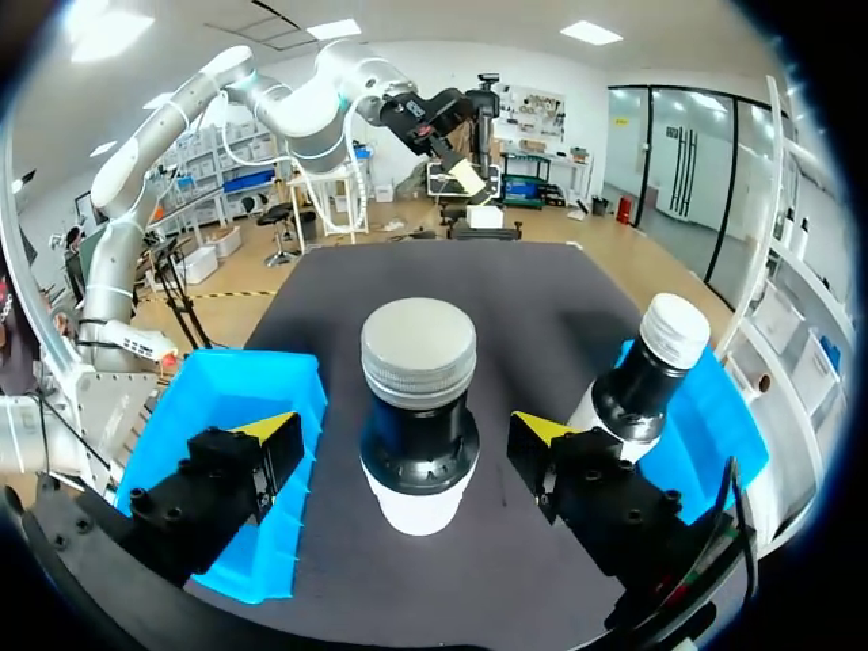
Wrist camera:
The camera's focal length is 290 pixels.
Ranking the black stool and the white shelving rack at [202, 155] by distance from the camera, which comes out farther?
white shelving rack

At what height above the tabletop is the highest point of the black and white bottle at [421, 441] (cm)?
19.7

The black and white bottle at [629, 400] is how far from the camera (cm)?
12.1

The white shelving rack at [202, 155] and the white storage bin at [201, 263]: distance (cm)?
263.8

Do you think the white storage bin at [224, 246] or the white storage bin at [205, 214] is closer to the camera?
white storage bin at [224, 246]

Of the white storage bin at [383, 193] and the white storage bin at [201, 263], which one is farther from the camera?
white storage bin at [383, 193]

